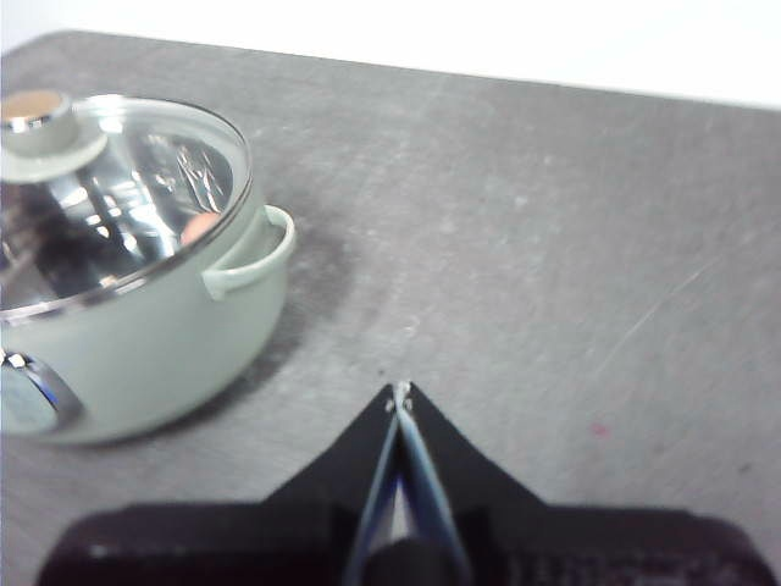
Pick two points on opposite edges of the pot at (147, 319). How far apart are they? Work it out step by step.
Actual size ≈ 24.8 cm
Edges: (148, 99), (148, 430)
Apparent size = 430 - 99 = 331 px
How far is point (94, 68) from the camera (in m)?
0.810
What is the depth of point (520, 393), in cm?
39.9
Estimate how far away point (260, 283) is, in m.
0.367
